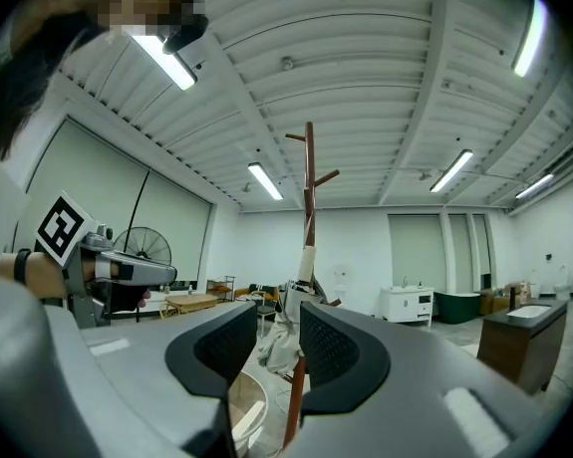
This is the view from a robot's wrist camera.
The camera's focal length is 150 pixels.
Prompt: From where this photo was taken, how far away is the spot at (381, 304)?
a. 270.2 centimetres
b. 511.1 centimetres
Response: a. 270.2 centimetres

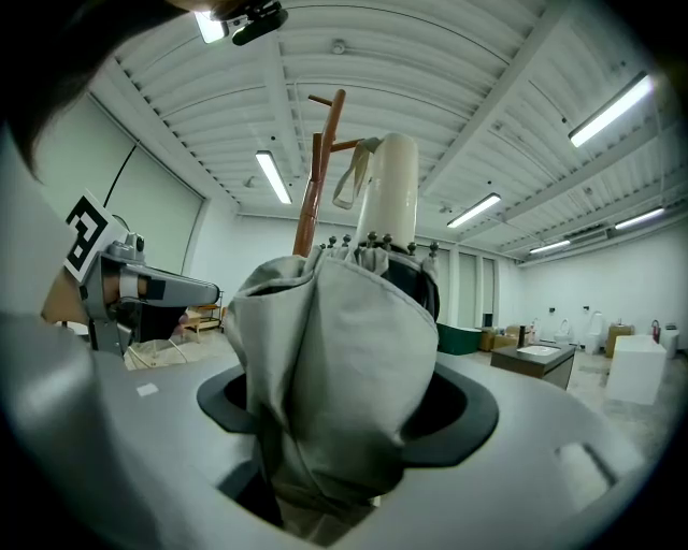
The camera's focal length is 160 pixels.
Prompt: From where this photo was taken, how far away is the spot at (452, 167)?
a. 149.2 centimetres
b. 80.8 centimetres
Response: a. 149.2 centimetres

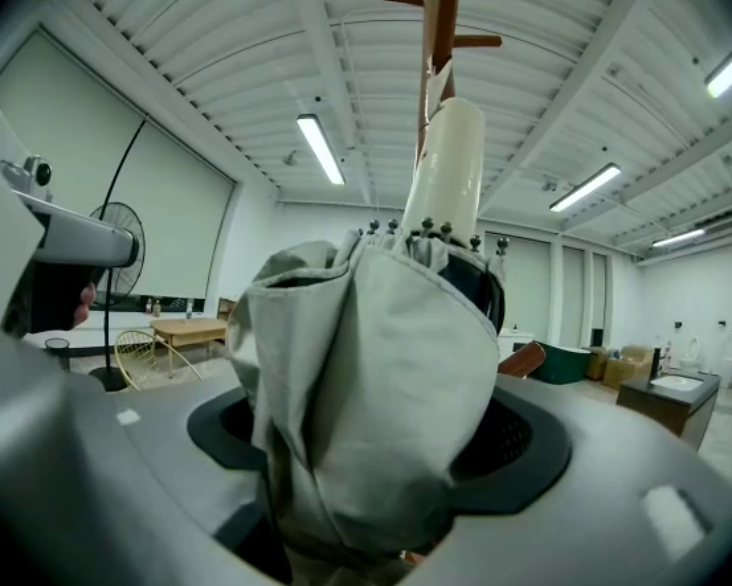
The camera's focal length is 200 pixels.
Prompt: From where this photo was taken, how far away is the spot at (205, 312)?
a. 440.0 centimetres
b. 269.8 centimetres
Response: b. 269.8 centimetres

